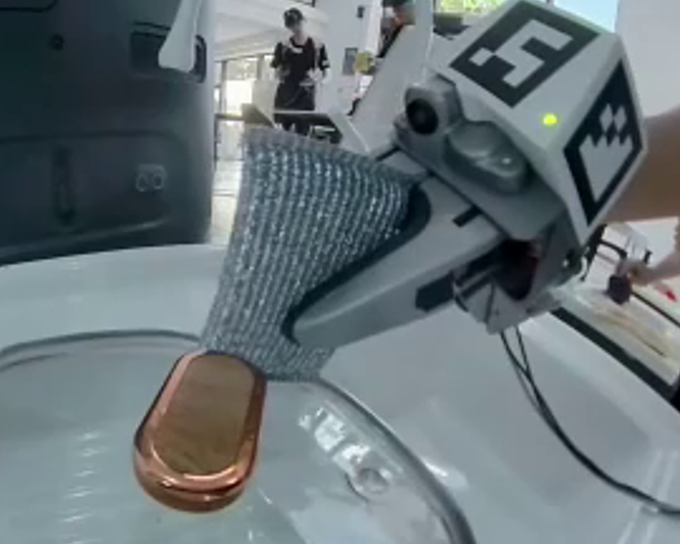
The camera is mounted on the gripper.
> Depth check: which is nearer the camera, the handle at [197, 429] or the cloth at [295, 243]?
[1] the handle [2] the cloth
1
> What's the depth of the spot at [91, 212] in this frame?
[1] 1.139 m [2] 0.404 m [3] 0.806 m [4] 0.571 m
2
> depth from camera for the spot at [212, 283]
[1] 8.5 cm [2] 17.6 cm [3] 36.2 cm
3
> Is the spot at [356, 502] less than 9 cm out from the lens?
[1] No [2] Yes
1
